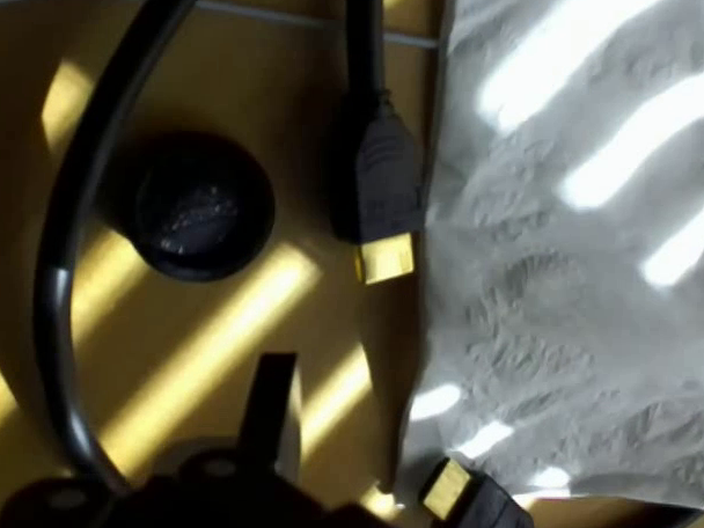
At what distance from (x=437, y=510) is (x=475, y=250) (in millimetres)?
66

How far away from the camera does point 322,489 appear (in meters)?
0.214

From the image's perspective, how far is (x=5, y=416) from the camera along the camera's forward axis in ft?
0.616

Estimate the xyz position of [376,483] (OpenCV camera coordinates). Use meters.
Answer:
(0.006, 0.056, 0.217)

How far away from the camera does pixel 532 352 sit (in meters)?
0.203

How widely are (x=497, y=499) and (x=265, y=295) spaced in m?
0.078

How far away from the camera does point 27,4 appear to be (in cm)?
16.2

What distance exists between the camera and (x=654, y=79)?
196 millimetres

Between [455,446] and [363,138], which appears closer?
[363,138]

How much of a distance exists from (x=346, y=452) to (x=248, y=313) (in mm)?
46

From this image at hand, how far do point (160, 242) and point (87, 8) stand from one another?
4.7 centimetres

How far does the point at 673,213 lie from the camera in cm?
20.8

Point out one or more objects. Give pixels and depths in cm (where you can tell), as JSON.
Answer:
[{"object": "tissue", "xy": [586, 202], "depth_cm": 20.2}, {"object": "cable plug", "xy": [484, 518]}]

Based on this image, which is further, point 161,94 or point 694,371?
point 694,371

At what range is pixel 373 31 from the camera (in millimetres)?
172

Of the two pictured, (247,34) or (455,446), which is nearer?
(247,34)

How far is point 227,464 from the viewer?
114 millimetres

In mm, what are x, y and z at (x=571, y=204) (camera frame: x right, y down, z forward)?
(52, -14, 201)
